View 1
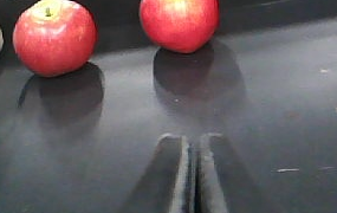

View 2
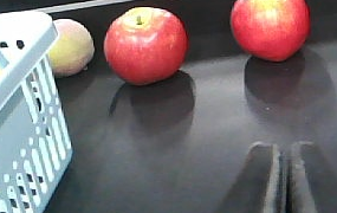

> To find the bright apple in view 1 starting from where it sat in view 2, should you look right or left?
left
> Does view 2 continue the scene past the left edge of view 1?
yes
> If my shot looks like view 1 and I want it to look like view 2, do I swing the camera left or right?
left
